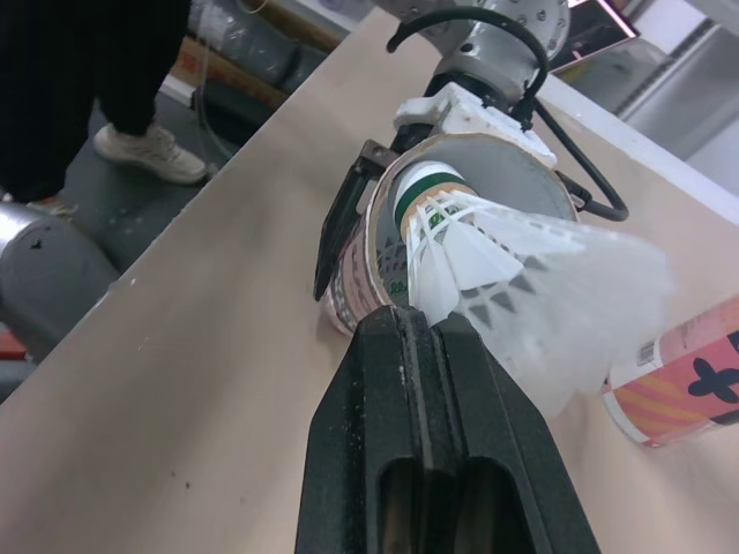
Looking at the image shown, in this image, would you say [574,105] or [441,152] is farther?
[574,105]

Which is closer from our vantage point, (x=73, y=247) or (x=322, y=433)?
(x=322, y=433)

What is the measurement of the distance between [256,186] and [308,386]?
0.434 feet

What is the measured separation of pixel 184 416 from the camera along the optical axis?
0.19 metres

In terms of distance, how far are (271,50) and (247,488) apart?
118.9 cm

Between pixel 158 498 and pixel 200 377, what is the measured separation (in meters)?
0.05

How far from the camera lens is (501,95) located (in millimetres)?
239

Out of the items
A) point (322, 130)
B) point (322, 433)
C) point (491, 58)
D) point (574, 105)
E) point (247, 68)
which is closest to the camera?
point (322, 433)

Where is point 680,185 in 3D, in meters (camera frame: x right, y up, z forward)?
(0.438, 0.131, 0.634)

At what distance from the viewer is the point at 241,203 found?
271mm

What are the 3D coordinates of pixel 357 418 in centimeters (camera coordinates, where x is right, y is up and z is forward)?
(-0.2, -1.9, 6.3)

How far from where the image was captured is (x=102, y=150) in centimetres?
108.1

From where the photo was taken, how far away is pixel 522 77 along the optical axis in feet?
0.79

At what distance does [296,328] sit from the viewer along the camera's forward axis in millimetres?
239

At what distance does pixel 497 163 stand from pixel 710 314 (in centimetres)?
19.8

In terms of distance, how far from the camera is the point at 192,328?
0.704 ft

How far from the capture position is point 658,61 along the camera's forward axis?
3.542 ft

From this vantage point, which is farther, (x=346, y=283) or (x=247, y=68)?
(x=247, y=68)

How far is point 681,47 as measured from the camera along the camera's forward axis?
3.723 feet

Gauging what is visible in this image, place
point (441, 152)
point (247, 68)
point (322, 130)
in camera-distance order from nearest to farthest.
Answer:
1. point (441, 152)
2. point (322, 130)
3. point (247, 68)

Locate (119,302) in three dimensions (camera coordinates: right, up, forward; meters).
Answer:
(-0.115, -0.011, 0.205)

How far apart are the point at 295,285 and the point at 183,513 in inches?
4.82

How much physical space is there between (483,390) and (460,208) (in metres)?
0.06
